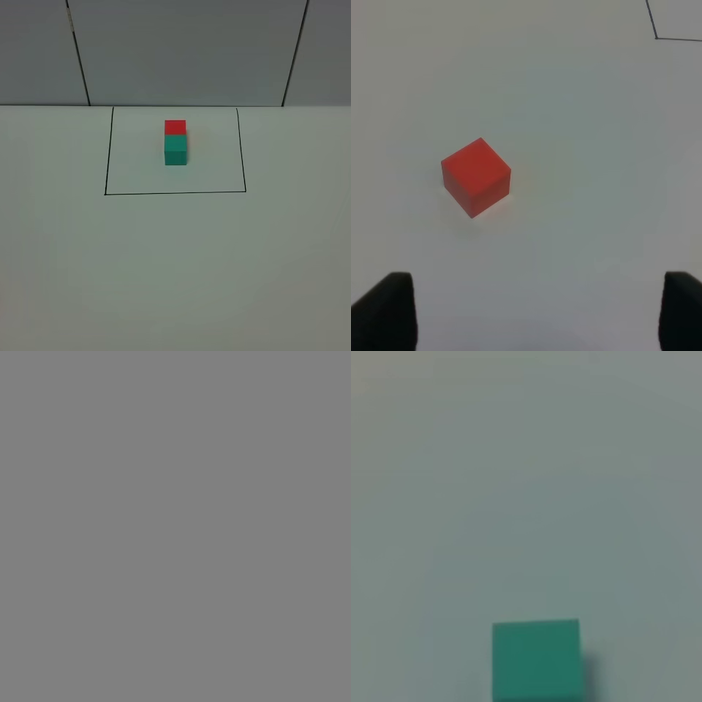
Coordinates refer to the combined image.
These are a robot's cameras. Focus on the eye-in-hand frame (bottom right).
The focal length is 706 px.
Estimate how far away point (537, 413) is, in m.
0.501
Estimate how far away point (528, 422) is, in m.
0.496
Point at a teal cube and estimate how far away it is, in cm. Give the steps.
Location: (540, 679)
Edges: (492, 683), (586, 677)
Size in the image = √((586 − 492)² + (683 − 677)²) = 94 px
Actual size ≈ 4.5 cm
Distance = focal length × actual size ÷ size in the image = 706 × 4.5 ÷ 94 = 33.8 cm
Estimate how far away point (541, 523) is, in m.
0.444
